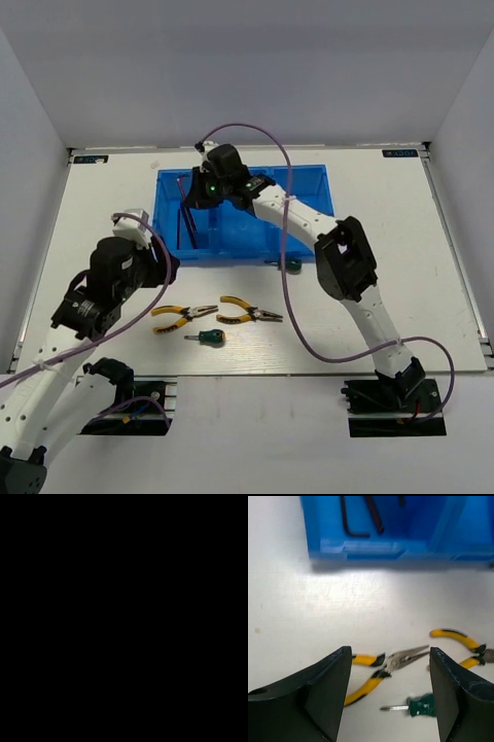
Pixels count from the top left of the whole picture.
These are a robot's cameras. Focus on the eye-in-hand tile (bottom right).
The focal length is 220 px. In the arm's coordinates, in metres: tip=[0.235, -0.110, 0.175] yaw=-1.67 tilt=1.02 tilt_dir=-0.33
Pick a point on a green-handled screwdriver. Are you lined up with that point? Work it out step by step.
Green-handled screwdriver: at (419, 705)
Going straight down, the gripper lands at: (352, 649)
Error right in the picture ≈ 0.088 m
Error up in the picture ≈ -0.076 m
Picture right, in the arm's axes = (cos(yaw), sin(yaw)) = (cos(-1.67), sin(-1.67)) = (-0.099, -0.995)
Picture up, in the arm's axes = (-sin(yaw), cos(yaw)) = (0.995, -0.099)
Move = error right · picture right + error up · picture up = 0.088 · (-0.099, -0.995) + (-0.076) · (0.995, -0.099) = (-0.084, -0.080) m
Target = tip + move = (0.235, -0.110) + (-0.084, -0.080) = (0.151, -0.190) m
Distance to move = √((-0.084)² + (-0.080)²) = 0.116 m
Lined up (within 0.02 m)? 0.116 ≥ 0.02, so no
